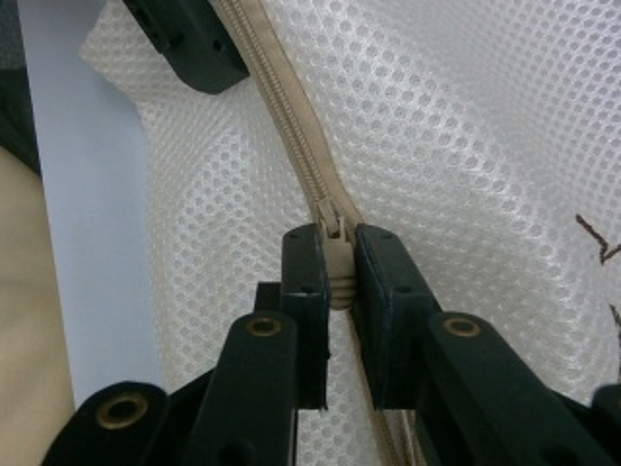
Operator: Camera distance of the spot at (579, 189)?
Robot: 0.15 m
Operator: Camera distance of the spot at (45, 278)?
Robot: 0.19 m
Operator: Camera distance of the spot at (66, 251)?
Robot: 0.16 m
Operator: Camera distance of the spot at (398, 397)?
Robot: 0.08 m
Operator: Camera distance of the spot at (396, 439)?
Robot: 0.10 m
